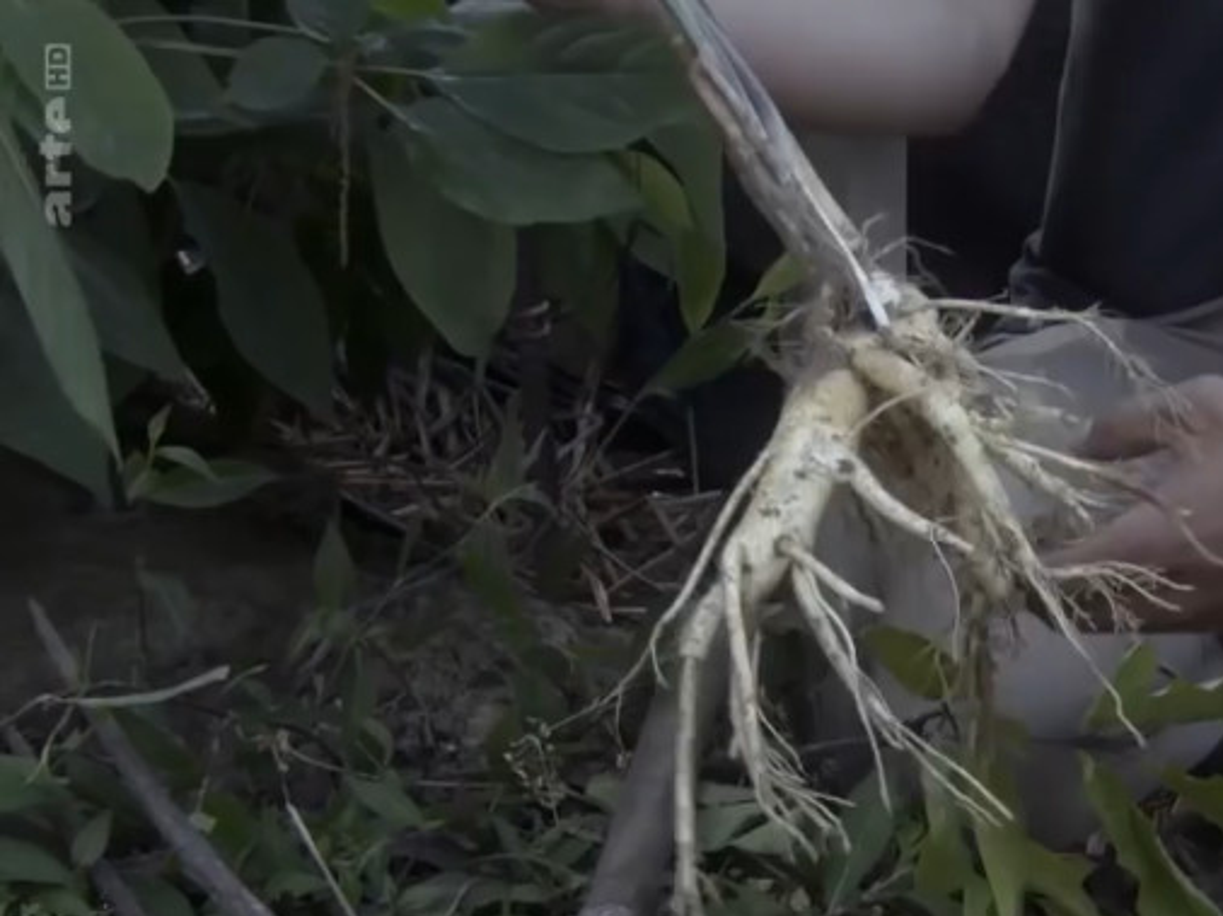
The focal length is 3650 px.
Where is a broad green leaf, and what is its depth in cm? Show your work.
Position in the image: (508, 170)
Edges: (390, 134), (636, 209)
Span in pixels = sqrt((636 - 390)^2 + (209 - 134)^2) = 257 px
Physical span: about 14.1 cm
Distance = focal length * physical span / span in pixels = 3650 * 14.1 / 257 = 200.3 cm
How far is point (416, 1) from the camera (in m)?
2.03
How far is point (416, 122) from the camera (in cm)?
199.4
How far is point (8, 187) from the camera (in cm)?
181.7
